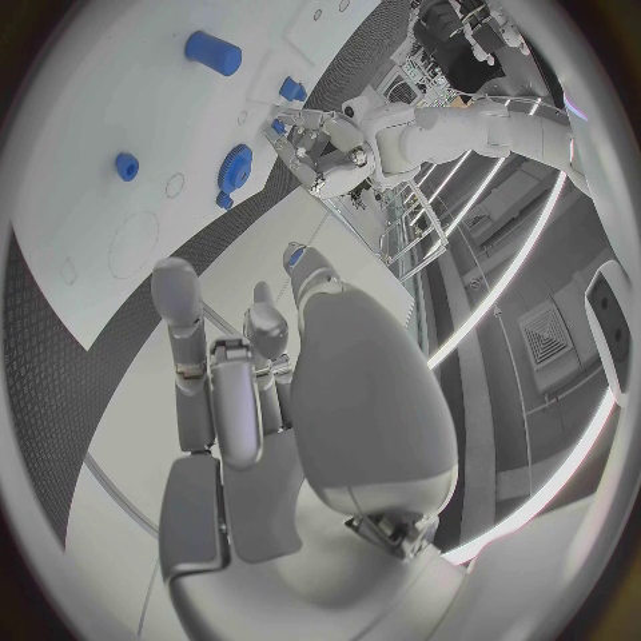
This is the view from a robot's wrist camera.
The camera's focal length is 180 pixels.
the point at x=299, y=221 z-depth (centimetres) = 94.3
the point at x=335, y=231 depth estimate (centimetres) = 98.3
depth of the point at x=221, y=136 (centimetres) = 14.2
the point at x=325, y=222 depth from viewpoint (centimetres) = 96.8
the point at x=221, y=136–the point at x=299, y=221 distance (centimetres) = 84.8
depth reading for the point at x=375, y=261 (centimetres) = 105.0
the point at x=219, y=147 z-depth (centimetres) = 15.3
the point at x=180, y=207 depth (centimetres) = 16.1
